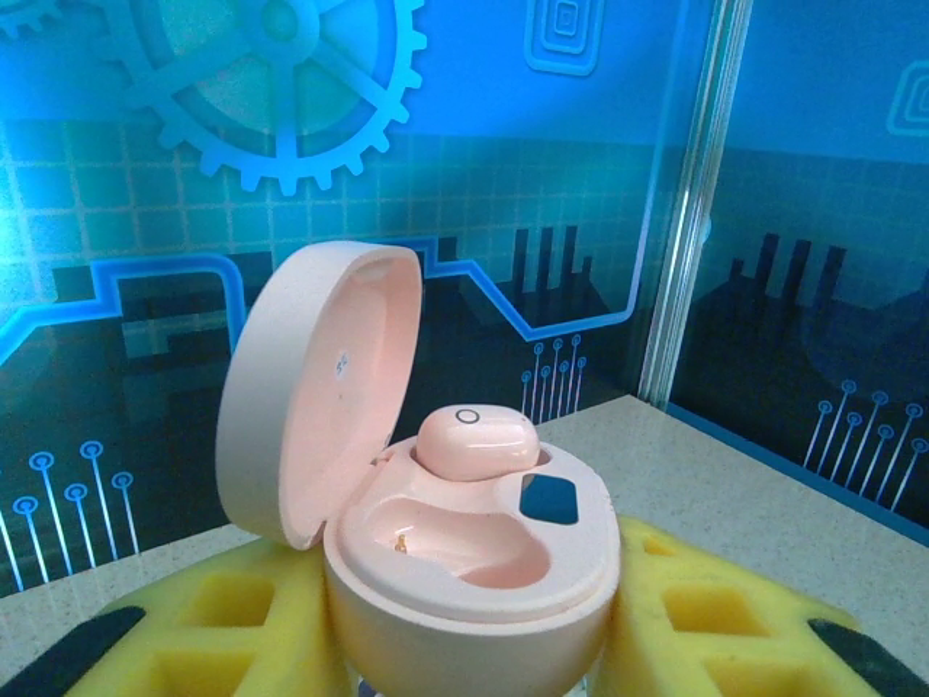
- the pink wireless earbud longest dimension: 20 mm.
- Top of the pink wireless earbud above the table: 372 mm.
